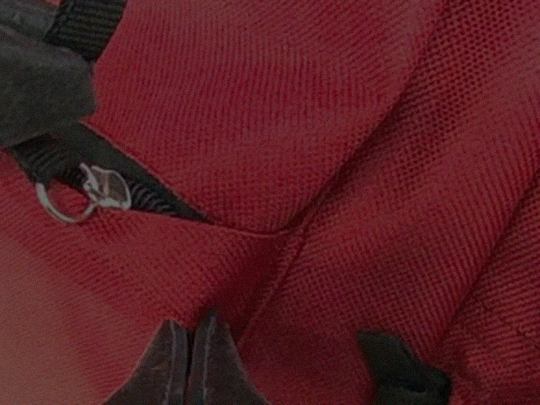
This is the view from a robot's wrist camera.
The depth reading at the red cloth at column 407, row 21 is 12.6 cm.
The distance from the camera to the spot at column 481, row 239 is 13.5 cm.
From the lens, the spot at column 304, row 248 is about 14.5 cm away.
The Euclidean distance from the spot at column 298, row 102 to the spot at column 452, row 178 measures 3.1 cm.
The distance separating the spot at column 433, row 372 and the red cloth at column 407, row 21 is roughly 6.8 cm.
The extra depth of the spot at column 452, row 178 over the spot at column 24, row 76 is 3.2 cm.
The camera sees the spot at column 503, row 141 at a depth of 13.0 cm.
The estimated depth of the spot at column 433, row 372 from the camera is 14.5 cm.
